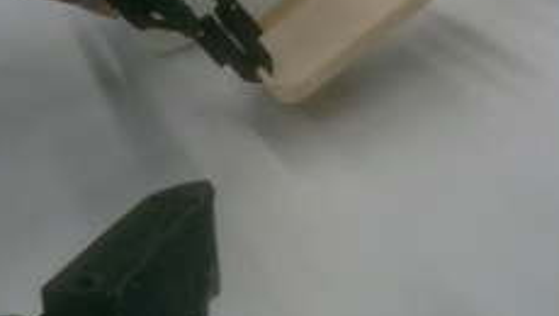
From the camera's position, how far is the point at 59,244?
0.930 ft

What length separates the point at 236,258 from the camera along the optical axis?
0.816 ft

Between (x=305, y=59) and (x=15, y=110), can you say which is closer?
(x=305, y=59)

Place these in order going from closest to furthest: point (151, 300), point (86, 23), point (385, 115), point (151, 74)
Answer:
point (151, 300) → point (385, 115) → point (151, 74) → point (86, 23)

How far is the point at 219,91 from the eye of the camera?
0.343 metres

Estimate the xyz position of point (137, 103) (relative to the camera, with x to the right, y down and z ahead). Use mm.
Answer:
(-87, -34, 354)

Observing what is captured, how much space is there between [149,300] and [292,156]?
0.702 feet

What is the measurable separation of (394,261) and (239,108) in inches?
5.71

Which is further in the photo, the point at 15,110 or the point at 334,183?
the point at 15,110

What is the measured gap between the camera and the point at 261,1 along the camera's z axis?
383 mm

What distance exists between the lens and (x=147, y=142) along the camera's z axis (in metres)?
0.324

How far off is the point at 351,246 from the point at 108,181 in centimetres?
14.6

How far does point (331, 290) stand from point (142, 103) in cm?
19.0

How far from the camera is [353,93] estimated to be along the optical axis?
1.020 feet

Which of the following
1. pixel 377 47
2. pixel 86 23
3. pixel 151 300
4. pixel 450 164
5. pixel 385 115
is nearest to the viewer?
pixel 151 300

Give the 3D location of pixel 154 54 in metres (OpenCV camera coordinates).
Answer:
(-0.085, -0.072, 0.390)

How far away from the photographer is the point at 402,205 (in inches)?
9.66

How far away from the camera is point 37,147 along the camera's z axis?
1.132ft

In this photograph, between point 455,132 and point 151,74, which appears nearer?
point 455,132

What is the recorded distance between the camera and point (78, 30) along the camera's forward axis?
1.443 ft

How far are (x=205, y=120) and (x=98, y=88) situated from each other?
93mm

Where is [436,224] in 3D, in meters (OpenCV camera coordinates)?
(0.071, 0.030, 0.232)

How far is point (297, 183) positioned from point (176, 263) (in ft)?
0.631
